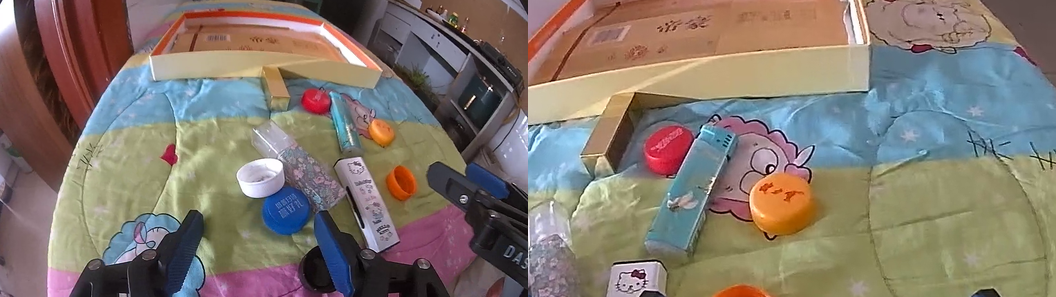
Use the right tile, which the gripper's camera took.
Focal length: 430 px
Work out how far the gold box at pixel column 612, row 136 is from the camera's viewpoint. Roughly 22.7cm.
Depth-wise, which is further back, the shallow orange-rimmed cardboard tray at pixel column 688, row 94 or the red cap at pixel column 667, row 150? The shallow orange-rimmed cardboard tray is the farther one.
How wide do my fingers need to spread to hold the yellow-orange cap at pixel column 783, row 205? 3.0cm, roughly.
